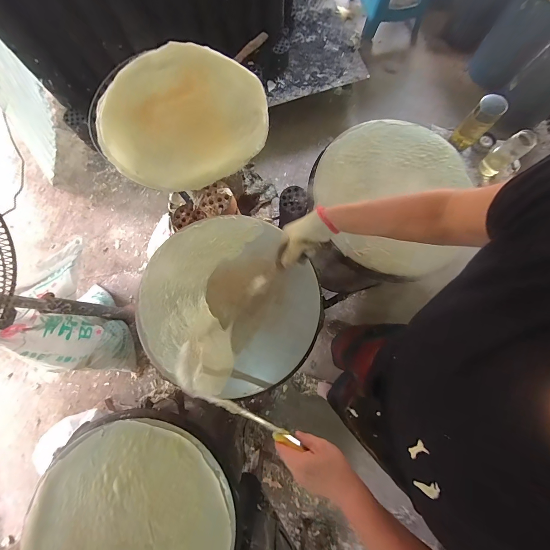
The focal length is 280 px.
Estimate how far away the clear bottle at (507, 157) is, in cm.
95.6
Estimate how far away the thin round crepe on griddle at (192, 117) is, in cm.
65.8
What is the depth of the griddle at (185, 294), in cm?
58.9
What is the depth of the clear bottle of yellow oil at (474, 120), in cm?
93.5
